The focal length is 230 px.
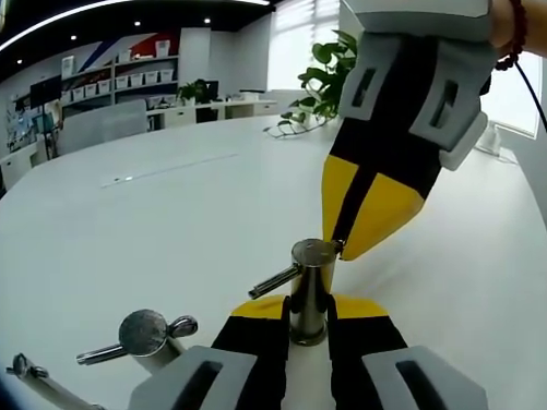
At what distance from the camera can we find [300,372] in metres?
0.101

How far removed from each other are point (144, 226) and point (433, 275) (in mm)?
290

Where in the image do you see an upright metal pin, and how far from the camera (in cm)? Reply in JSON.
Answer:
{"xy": [311, 275], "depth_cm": 9.6}

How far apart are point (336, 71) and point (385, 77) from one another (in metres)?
0.629

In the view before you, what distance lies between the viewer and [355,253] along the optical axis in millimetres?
100

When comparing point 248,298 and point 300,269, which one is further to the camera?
point 248,298

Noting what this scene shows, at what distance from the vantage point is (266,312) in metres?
0.091

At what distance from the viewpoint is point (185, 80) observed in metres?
4.236

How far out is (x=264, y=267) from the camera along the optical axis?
179 millimetres

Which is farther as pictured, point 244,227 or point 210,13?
point 210,13

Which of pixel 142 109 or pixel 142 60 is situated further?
pixel 142 60

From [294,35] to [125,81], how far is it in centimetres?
345.0

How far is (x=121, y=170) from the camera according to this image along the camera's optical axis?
0.407 m

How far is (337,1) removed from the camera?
6.873 ft

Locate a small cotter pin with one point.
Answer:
[104,353]

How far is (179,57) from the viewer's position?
3.953 meters

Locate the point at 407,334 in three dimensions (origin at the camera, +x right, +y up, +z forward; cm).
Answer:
(8.1, -8.4, 11.2)

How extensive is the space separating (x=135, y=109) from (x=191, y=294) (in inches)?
38.85

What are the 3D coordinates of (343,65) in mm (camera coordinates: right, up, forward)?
(194, 409, 567)
